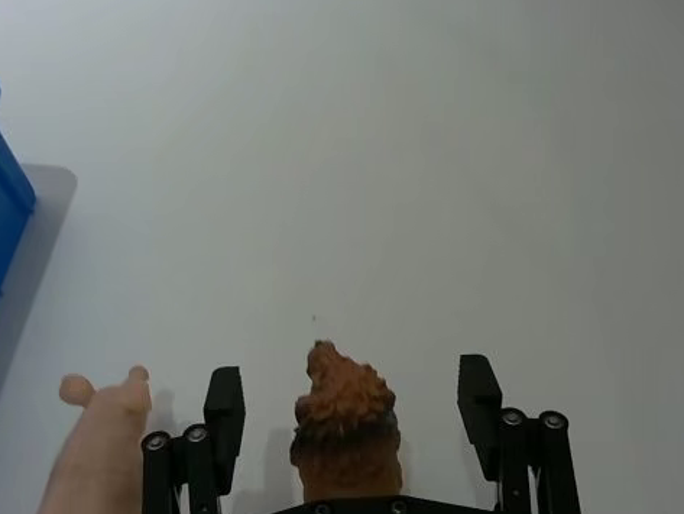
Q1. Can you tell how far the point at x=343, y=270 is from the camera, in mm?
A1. 268 millimetres

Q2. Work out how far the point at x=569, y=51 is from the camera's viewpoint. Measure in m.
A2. 0.36 metres

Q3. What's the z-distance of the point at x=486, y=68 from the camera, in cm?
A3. 35 centimetres

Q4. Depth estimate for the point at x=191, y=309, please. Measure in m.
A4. 0.26 metres

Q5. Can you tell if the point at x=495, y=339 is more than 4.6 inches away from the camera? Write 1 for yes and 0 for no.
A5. 1

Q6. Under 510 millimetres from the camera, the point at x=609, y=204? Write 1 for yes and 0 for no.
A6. 1

